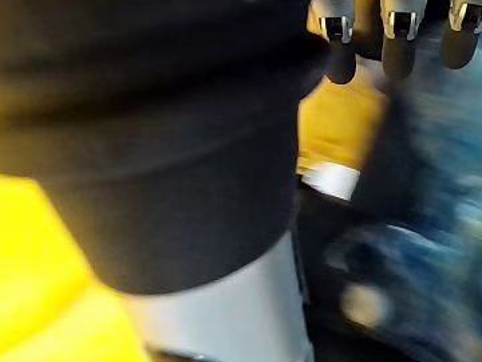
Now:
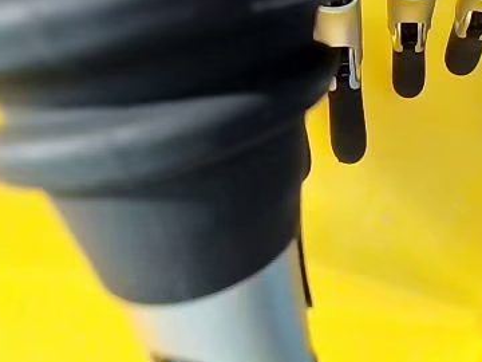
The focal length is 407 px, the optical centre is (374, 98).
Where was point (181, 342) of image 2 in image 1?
on the gripper
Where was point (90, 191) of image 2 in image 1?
on the gripper
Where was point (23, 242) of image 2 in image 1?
out of view
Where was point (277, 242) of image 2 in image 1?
on the gripper
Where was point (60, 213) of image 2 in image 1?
on the gripper
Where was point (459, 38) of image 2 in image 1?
on the gripper
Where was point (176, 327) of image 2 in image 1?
on the gripper
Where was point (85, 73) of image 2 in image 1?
on the gripper
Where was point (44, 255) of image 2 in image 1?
out of view
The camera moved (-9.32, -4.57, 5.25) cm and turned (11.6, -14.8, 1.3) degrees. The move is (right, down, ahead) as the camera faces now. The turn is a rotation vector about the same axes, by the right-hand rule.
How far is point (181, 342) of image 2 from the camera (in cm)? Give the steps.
In image 1: it moves with the camera, so can't triangulate
Depth by eye ≈ 6.1 cm
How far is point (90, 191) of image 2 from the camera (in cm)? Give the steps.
In image 1: it moves with the camera, so can't triangulate
Depth by eye ≈ 5.2 cm
